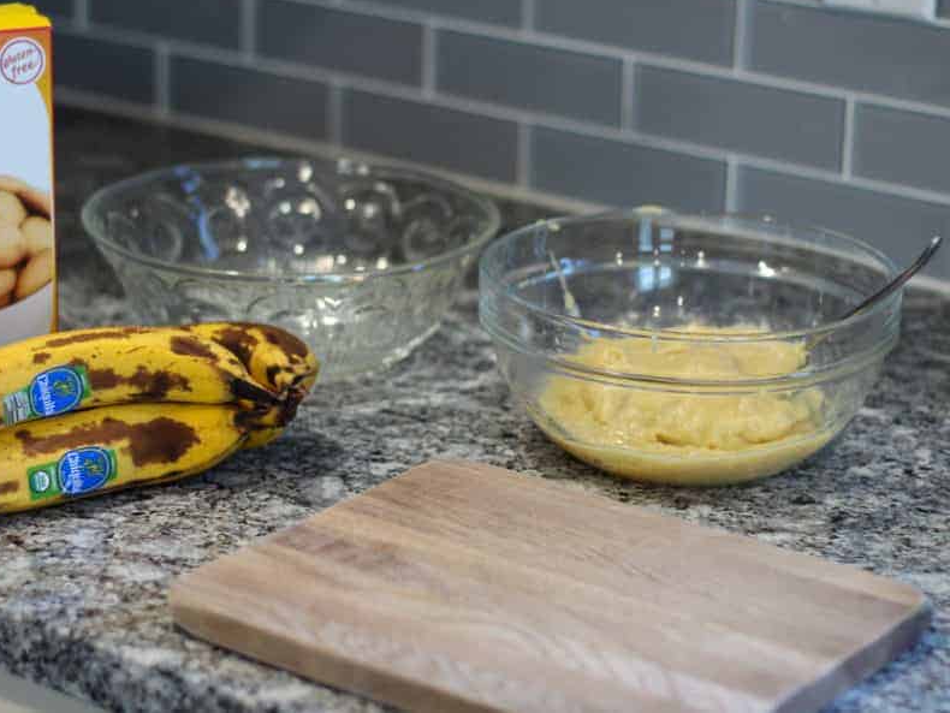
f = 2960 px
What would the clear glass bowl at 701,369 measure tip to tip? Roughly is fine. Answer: 0.2 m
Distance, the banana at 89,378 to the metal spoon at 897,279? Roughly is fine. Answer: 0.4 m
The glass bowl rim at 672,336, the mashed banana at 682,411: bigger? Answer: the glass bowl rim
